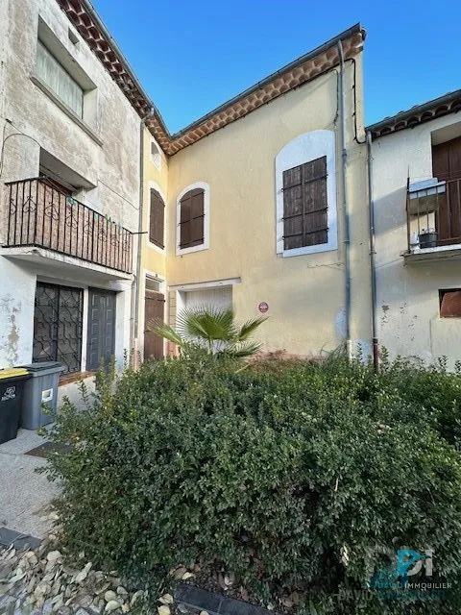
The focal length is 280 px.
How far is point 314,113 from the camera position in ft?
21.6

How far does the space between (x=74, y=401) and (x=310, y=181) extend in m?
6.79

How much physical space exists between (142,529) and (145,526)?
3cm

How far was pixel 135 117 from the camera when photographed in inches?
300

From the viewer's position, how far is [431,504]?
1422mm

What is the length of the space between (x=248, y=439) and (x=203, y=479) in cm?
32

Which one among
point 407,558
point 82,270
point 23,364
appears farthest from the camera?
point 82,270

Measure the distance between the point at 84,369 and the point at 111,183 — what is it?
4.33 metres

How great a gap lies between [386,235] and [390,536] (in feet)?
17.8

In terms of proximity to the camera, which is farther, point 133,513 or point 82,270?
point 82,270

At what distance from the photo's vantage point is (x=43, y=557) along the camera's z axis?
194cm

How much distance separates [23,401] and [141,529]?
3454 millimetres

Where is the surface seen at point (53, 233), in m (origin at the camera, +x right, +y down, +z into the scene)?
(-2.98, -1.25, 4.73)

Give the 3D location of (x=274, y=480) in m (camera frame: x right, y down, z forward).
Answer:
(0.23, 0.91, 1.48)

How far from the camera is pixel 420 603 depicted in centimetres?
145

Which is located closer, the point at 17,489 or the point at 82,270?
the point at 17,489

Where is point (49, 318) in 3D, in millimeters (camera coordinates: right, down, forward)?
(-3428, 209, 5328)

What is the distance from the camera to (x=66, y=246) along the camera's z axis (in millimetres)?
4957

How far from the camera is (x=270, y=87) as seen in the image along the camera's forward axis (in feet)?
23.0

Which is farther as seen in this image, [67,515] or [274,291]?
[274,291]

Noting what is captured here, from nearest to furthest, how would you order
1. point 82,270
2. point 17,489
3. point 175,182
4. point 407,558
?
point 407,558, point 17,489, point 82,270, point 175,182

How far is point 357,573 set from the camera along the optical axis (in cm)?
142

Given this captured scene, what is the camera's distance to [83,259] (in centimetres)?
509
